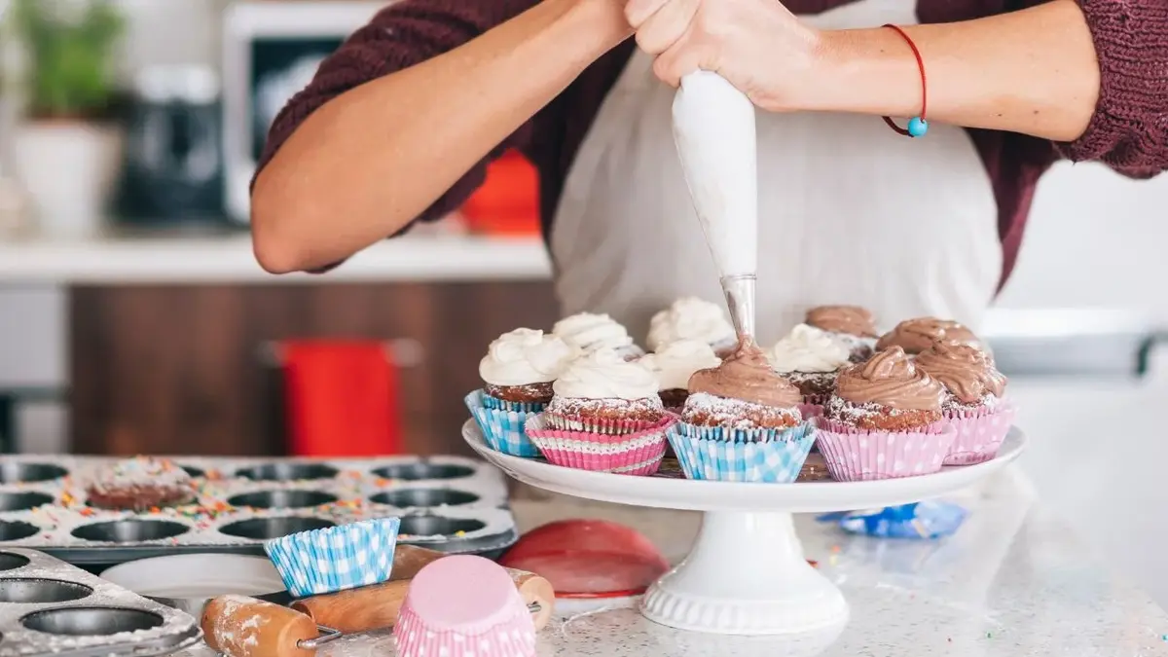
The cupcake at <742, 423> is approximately 0.069 m in width.
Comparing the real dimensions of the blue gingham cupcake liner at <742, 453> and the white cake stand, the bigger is the white cake stand.
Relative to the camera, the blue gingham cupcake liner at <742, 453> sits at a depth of 1.059 m.
